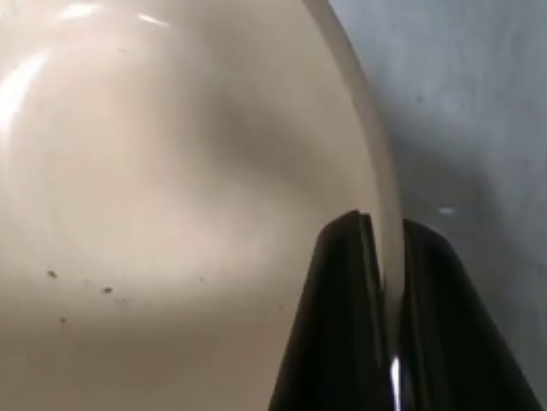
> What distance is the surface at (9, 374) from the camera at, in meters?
0.178 meters
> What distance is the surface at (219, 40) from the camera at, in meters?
0.154 meters
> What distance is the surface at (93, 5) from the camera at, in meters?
0.167 meters
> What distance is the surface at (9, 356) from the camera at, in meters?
0.180 meters
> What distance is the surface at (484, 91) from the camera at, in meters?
0.626 meters
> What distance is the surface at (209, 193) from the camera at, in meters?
0.171 meters
